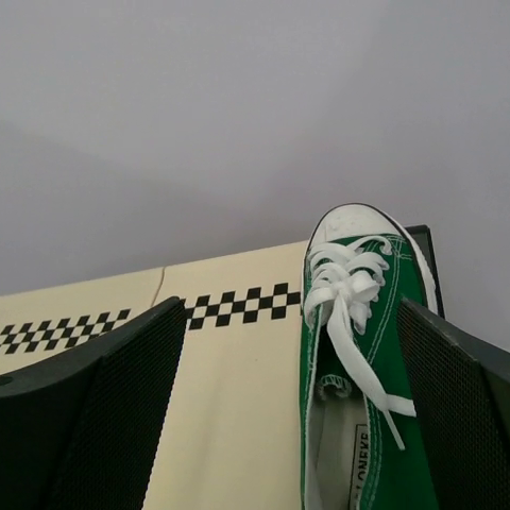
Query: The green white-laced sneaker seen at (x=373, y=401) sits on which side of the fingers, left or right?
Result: right
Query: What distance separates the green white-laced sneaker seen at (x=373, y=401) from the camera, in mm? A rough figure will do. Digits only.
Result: 179
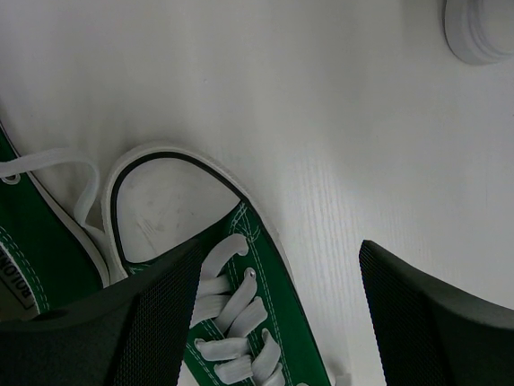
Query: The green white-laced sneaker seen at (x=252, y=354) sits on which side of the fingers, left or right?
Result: left
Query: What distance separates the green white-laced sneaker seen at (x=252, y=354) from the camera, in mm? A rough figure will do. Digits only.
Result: 186
